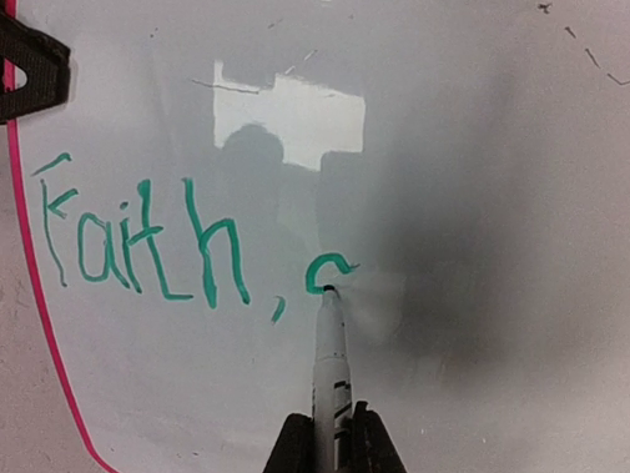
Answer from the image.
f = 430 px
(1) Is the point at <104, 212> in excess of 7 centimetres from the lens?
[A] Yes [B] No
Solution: A
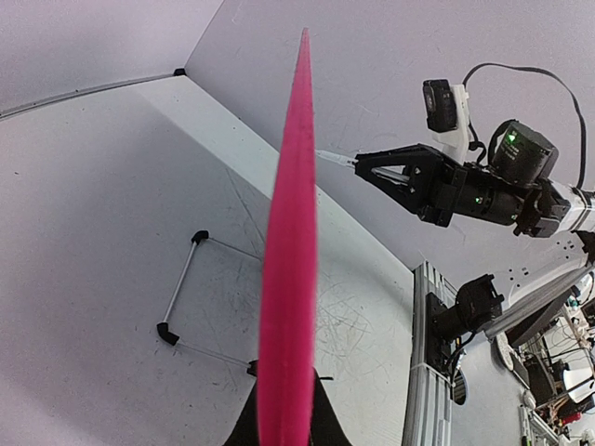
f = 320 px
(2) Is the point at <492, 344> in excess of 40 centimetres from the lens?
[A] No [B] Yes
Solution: B
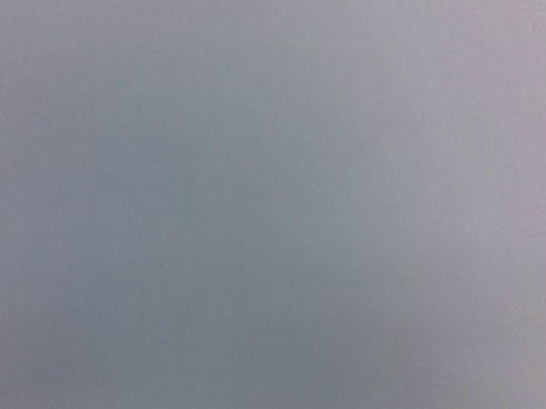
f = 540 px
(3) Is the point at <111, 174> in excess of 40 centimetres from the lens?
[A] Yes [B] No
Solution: A
